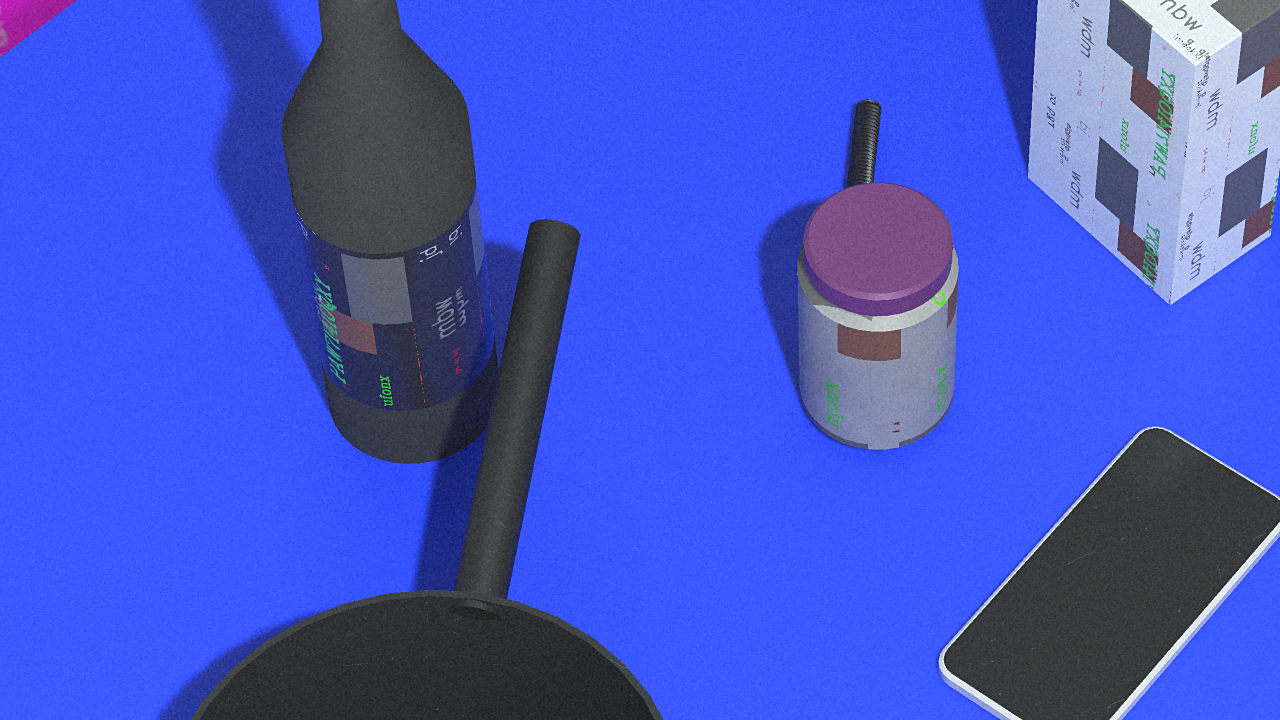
Operator: Depth estimate for the jar at (877, 316), please. Give it in meters. Leave out the unit.
Robot: 1.71
Operator: Give the depth of the spot at (513, 345) relative to the camera. Give it in meters. Leave out the unit.
Robot: 1.66
Operator: Distance of the spot at (1250, 113) from the lens, in meters? Leave out the unit.
Robot: 1.75
Operator: What is the true 3D distance from the jar at (877, 316) to the spot at (1250, 113), in meters? Leave out the unit.
Robot: 0.19
Operator: If you measured straight from the spot at (513, 345) to the spot at (1061, 92) with a ruler, what would you get, in meters? Leave out the unit.
Robot: 0.29
Operator: What depth would a depth sensor at the camera report for the spot at (1061, 92), in meters? Leave out the unit.
Robot: 1.80
Operator: Looking at this photo, what's the depth of the spot at (34, 584), in meters? Leave out the unit.
Robot: 1.76
Operator: What distance separates the spot at (47, 628) from the camera, in meters? Leave out the unit.
Robot: 1.75
